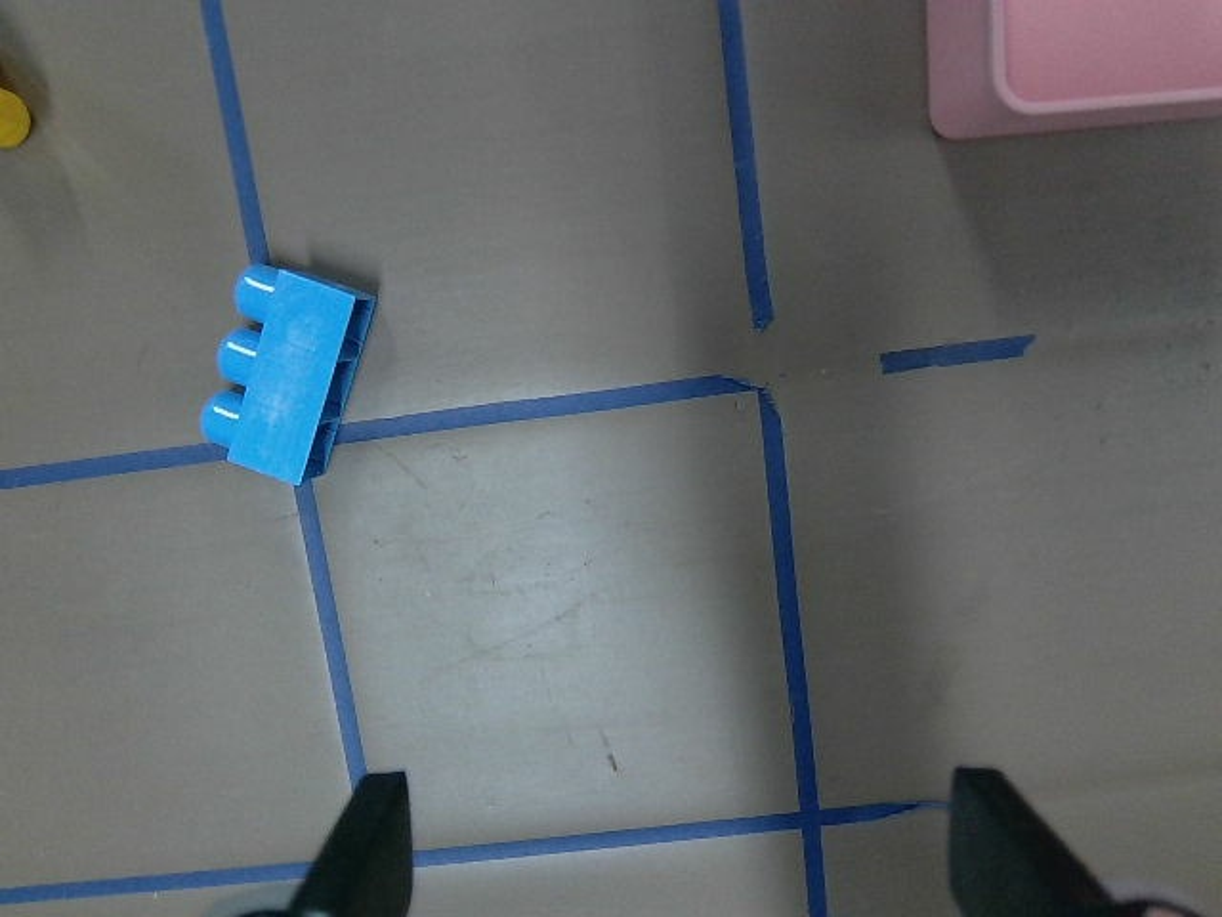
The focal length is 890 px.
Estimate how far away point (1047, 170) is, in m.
0.41
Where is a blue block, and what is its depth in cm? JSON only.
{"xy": [291, 363], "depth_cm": 40.9}
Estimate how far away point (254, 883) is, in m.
0.49
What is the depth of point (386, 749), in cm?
47.7
